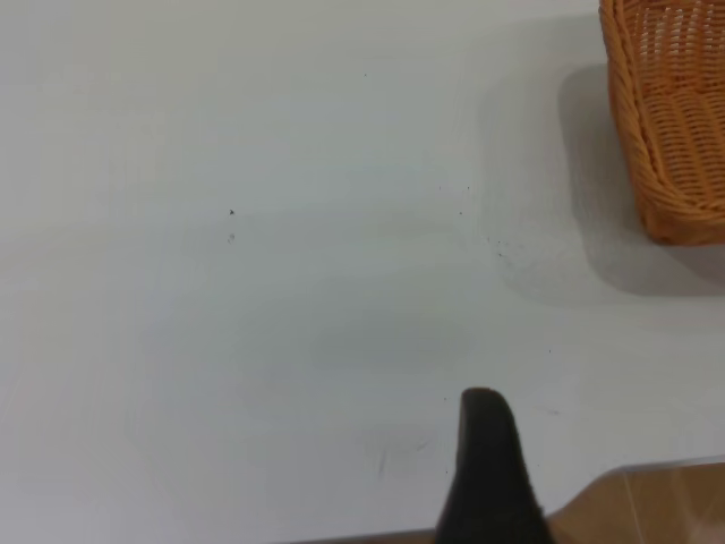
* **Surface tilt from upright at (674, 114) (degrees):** 89
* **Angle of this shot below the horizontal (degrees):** 62
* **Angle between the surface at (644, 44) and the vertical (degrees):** 15
